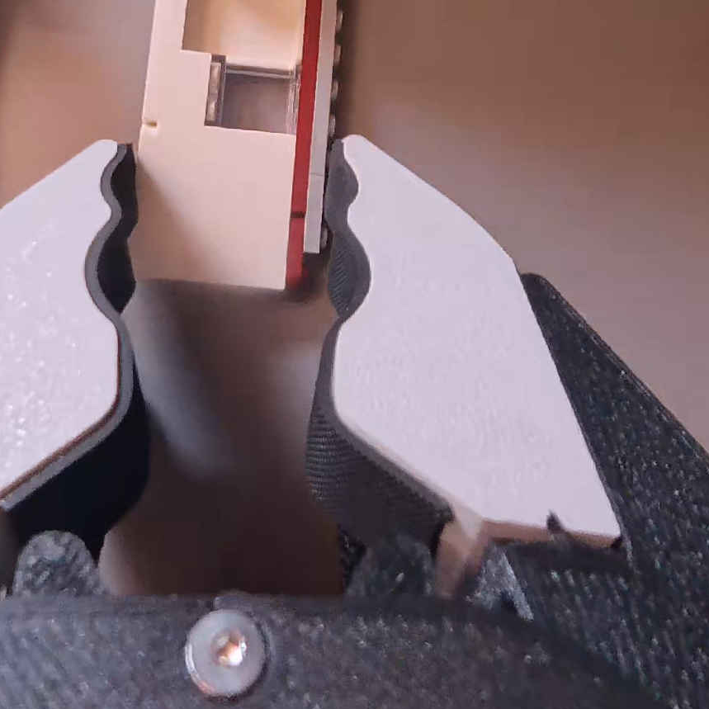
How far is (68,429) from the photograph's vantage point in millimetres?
70

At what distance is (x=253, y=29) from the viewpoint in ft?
0.44

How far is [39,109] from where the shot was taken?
0.14 meters

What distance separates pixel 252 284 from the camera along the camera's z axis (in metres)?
0.13

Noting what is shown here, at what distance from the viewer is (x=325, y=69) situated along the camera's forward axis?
13.4 cm
